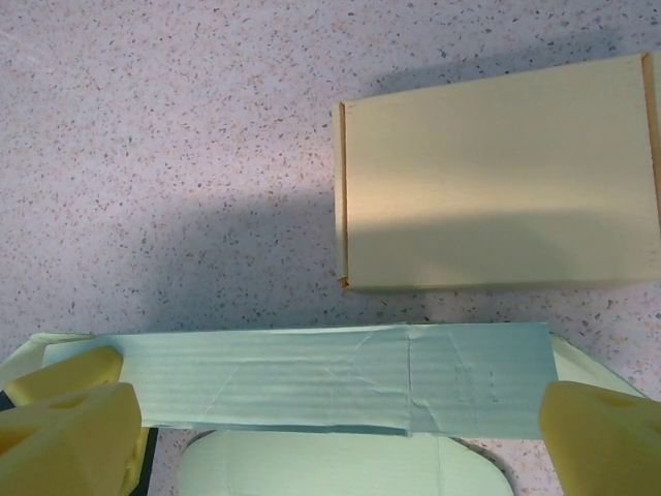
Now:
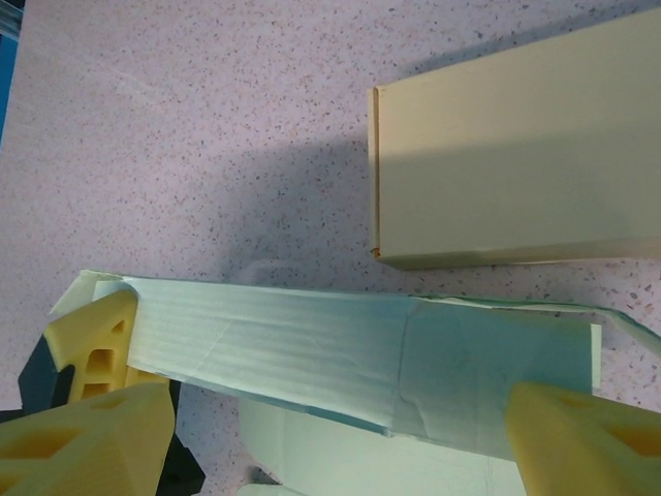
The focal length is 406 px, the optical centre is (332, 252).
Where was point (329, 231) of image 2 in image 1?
[284, 249]
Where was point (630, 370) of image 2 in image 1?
hidden
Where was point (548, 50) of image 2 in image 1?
[522, 84]
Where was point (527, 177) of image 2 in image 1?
[500, 212]
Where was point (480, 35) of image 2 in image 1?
[444, 54]
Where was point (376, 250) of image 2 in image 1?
[344, 280]
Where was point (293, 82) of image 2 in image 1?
[240, 80]
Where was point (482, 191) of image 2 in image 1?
[456, 224]
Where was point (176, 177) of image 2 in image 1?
[97, 177]
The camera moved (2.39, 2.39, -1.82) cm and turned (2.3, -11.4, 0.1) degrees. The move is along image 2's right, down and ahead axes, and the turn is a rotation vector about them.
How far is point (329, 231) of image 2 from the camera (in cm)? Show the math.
In image 1: (284, 249)
Lens distortion: small
Corrected for the turn = (284, 249) rotated by (-2.3, 11.4, -0.1) degrees = (365, 265)
Disparity in x = 365 − 329 = 36 px
Pixels from centre = 365 − 332 = 33 px
Depth = (focal length × move right − pixels from centre × move ahead) ÷ disparity = (406 × 2.39 − 33 × (-1.82)) ÷ 36 = (970.34 − (-60.06)) ÷ 36 = 1030.4 ÷ 36 = 28.6 cm
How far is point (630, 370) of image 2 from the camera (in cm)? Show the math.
In image 1: hidden, so can't triangulate
Estimated depth ≈ 19.5 cm
